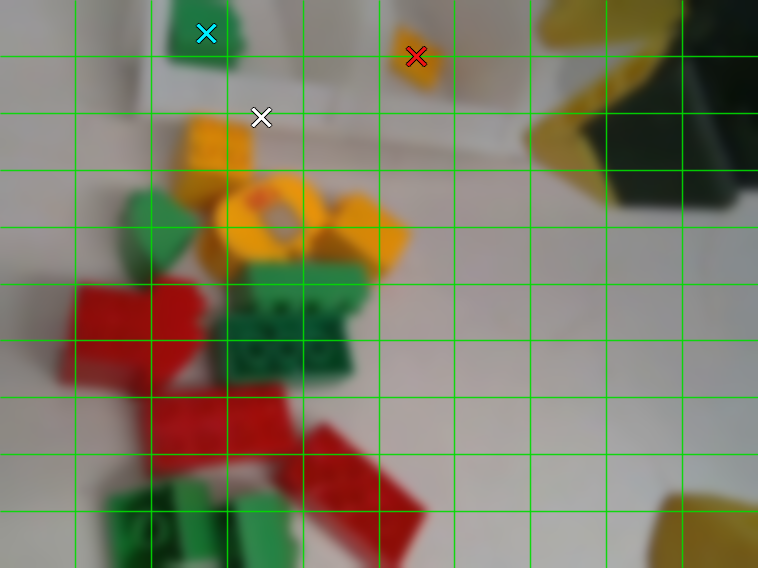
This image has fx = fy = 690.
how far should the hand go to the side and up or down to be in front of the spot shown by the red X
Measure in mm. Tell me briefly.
76 mm right and 8 mm up, then it's aligned.
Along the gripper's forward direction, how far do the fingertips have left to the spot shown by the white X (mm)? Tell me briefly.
293 mm or so.
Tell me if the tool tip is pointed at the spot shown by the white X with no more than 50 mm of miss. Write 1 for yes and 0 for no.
1
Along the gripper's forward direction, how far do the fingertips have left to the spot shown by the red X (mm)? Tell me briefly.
Something like 411 mm.
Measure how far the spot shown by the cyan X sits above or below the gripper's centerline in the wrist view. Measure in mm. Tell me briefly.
Approximately 32 mm up.
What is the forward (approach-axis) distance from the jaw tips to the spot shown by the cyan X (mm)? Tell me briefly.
319 mm in the pointing direction.
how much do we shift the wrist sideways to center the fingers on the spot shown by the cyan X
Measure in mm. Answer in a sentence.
It's 53 mm left.
